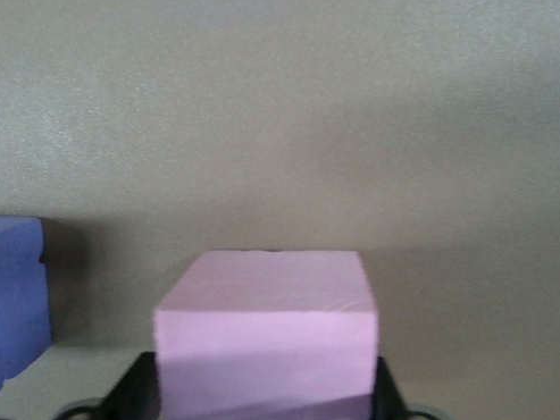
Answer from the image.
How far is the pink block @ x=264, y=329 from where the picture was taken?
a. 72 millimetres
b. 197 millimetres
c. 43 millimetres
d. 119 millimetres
d.

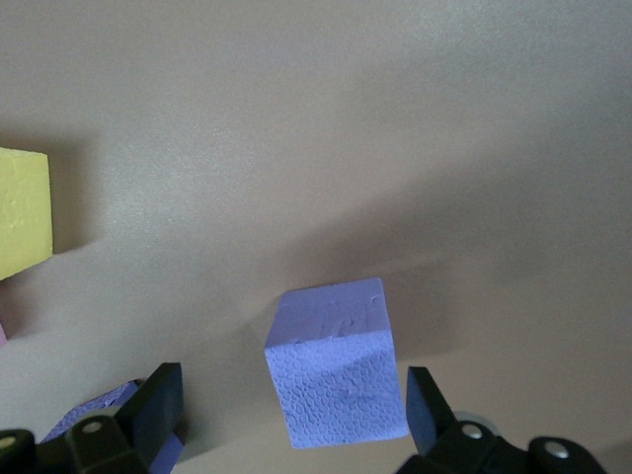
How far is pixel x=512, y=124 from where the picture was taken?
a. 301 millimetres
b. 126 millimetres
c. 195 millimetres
c.

